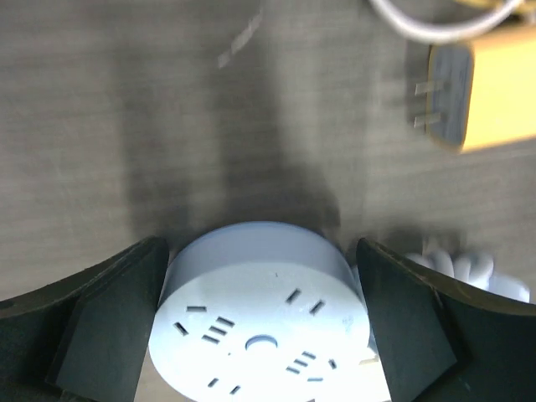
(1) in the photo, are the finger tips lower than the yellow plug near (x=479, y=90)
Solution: Yes.
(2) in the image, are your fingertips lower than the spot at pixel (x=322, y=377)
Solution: No.
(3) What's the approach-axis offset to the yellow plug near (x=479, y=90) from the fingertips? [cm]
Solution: 2.2 centimeters in the pointing direction.
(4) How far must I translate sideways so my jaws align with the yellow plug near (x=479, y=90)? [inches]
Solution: My estimate is 3.1 inches to the right.
